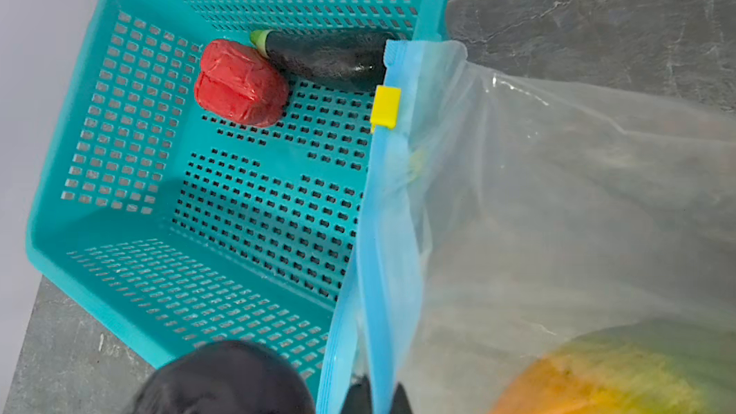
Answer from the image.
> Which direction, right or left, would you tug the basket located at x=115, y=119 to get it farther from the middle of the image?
Left
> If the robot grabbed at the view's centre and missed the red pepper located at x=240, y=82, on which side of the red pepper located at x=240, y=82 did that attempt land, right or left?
Right
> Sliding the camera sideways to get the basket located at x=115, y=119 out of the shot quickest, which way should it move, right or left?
Right
